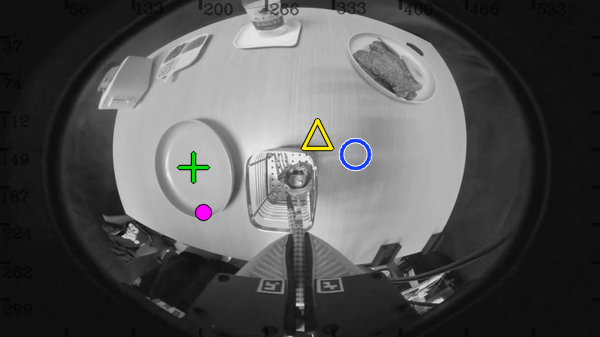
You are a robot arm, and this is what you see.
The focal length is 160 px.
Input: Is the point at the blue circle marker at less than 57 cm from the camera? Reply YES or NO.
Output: YES.
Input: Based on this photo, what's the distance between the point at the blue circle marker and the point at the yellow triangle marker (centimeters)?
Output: 7.9 cm.
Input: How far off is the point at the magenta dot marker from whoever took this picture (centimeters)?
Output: 26.8 cm.
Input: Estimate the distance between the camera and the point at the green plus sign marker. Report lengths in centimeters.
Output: 26.9 cm.
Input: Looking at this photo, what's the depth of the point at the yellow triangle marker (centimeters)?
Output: 26.3 cm.
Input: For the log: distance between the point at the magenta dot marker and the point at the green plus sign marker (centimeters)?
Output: 10.6 cm.
